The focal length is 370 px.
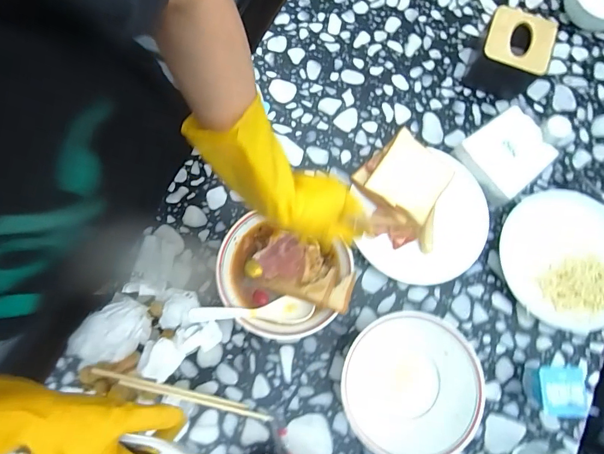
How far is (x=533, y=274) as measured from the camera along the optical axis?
605mm

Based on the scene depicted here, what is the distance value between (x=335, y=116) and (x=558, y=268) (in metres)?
0.450

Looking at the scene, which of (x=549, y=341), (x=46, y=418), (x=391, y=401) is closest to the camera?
(x=46, y=418)

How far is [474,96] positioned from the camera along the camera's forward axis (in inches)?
26.89

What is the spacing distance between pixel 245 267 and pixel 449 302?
331 mm

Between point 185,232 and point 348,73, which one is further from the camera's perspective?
point 348,73

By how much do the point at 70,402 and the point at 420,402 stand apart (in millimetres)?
428

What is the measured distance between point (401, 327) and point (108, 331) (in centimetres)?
42.2

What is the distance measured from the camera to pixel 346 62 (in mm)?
692

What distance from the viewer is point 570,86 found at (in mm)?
700

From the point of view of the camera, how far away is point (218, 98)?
12.16 inches

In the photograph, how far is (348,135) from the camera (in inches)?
25.80

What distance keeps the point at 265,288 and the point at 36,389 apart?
0.914ft

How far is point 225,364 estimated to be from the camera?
563 millimetres

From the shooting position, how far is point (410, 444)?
493 mm

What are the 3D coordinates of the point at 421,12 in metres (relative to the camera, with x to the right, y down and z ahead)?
(0.233, -0.417, 0.723)

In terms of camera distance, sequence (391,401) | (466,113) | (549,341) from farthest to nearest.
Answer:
(466,113) → (549,341) → (391,401)

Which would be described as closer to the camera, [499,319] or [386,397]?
[386,397]

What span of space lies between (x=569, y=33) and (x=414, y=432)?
776 millimetres

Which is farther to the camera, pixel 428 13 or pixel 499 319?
pixel 428 13

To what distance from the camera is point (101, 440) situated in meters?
0.345

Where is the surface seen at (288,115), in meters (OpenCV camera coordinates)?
(-0.024, -0.199, 0.661)

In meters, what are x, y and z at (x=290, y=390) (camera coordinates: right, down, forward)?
(-0.018, 0.245, 0.557)
